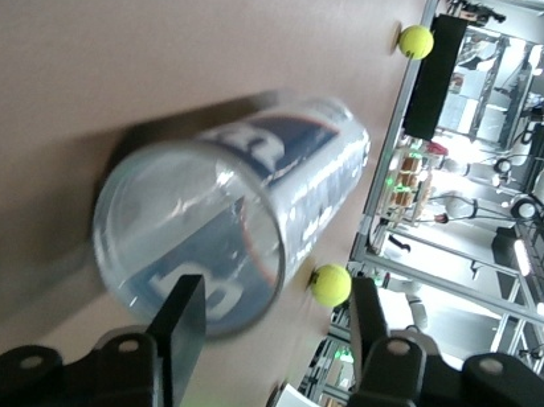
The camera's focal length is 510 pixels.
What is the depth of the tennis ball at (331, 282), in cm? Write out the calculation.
True size ≈ 6.8 cm
Opposite edges: (324, 305), (337, 265)
Size in the image = √((337 − 324)² + (305 − 265)²) = 42 px
Depth = focal length × true size / size in the image = 510 × 6.8 / 42 = 82.6 cm
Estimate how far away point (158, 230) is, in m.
0.209
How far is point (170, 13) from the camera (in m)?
0.193
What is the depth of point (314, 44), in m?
0.406
